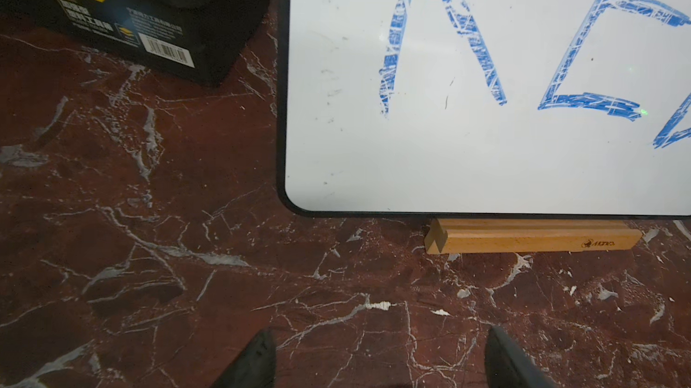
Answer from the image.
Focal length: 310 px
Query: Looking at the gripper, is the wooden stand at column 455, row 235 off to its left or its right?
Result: The wooden stand at column 455, row 235? right.
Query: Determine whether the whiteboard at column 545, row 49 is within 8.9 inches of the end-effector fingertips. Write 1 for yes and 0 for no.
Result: 1
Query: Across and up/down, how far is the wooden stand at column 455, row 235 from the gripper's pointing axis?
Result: It's 2.2 inches to the right and 2.4 inches down.
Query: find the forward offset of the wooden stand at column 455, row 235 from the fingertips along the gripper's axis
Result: Roughly 4.8 inches ahead of the tips.
